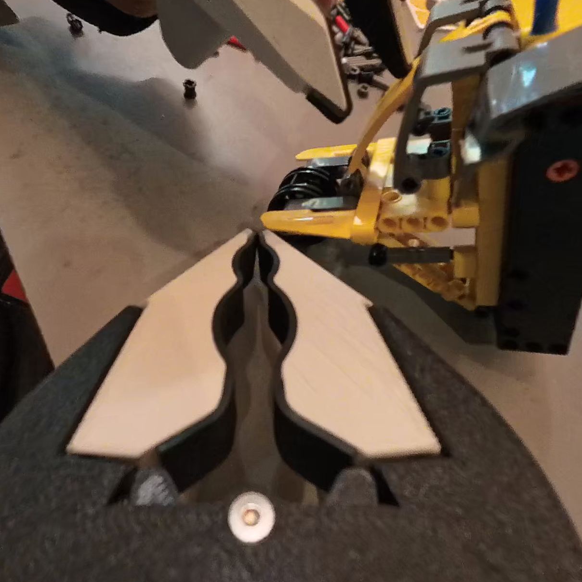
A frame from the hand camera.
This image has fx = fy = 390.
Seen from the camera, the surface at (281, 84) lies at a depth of 232 millimeters.
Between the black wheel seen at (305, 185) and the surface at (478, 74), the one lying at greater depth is the black wheel seen at (305, 185).
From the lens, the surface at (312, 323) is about 93 millimeters away.
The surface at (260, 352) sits 166 millimeters from the camera.
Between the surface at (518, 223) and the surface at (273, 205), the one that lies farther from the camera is the surface at (273, 205).
